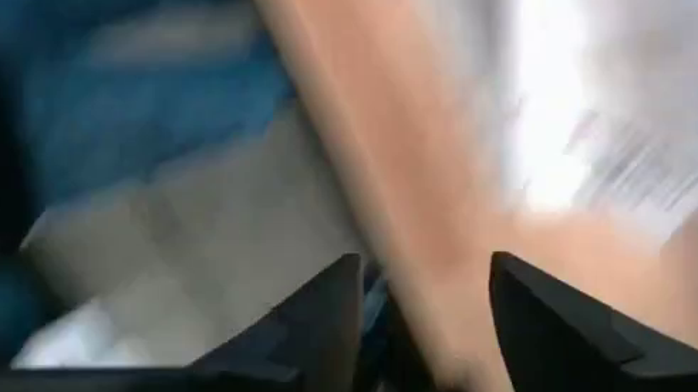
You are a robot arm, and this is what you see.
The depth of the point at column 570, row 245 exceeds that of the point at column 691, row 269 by 2.4 cm.
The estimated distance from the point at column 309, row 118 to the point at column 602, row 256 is 14.9 cm.
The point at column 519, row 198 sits 18.7 cm from the camera.
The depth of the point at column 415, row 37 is 18.5 cm.
